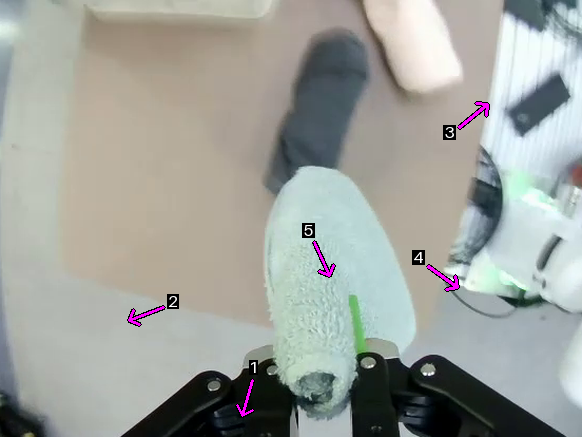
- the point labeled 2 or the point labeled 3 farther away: point labeled 2
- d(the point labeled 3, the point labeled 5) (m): 0.443
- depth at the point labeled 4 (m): 0.657
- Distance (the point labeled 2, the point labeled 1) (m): 1.670
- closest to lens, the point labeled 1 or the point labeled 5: point labeled 1
